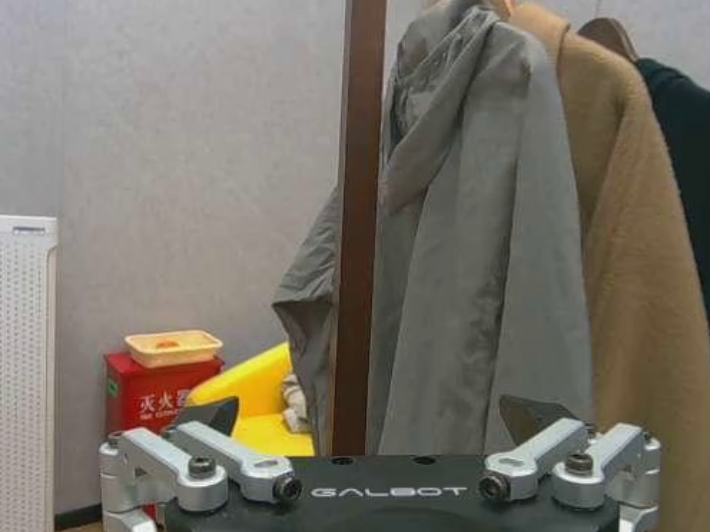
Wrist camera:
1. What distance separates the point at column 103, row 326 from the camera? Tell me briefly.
Measured from the camera, the point at column 103, row 326 is 1.635 m away.
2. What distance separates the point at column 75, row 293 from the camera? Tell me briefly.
Measured from the camera, the point at column 75, row 293 is 1.572 m away.
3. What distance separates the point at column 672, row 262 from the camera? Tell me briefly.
Measured from the camera, the point at column 672, row 262 is 0.422 m away.
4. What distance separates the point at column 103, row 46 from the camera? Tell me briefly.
Measured from the camera, the point at column 103, row 46 is 1.534 m away.
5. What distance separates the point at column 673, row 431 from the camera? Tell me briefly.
Measured from the camera, the point at column 673, row 431 is 0.415 m away.
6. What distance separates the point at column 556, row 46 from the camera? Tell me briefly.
Measured from the camera, the point at column 556, row 46 is 0.503 m away.
